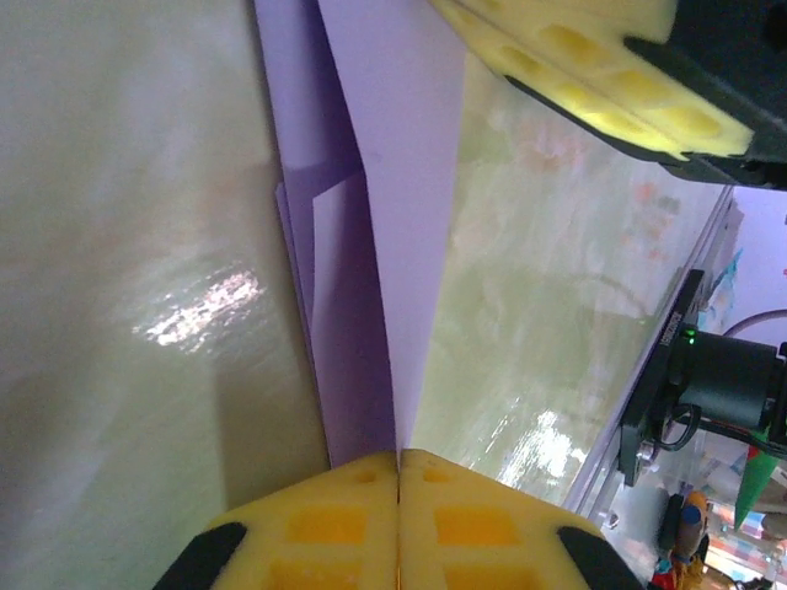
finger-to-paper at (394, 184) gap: 5.0 centimetres
